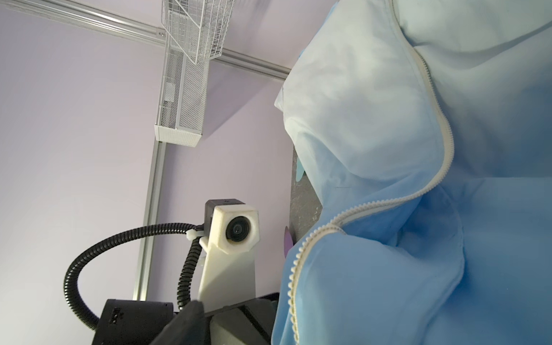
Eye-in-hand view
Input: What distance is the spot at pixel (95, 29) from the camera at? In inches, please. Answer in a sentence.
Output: The camera sees the spot at pixel (95, 29) at a depth of 26.3 inches.
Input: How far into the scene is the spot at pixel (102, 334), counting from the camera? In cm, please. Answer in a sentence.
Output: Seen from the camera, the spot at pixel (102, 334) lies at a depth of 19.6 centimeters.
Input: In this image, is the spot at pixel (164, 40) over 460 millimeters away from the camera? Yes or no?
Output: Yes
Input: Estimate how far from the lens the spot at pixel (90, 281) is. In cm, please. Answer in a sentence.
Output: The spot at pixel (90, 281) lies at roughly 59.9 centimeters from the camera.
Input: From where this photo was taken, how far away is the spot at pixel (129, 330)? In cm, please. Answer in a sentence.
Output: Relative to the camera, the spot at pixel (129, 330) sits at a depth of 20.4 centimeters.
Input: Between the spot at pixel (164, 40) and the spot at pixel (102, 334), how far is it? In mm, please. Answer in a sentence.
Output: The spot at pixel (102, 334) and the spot at pixel (164, 40) sit about 722 millimeters from each other.
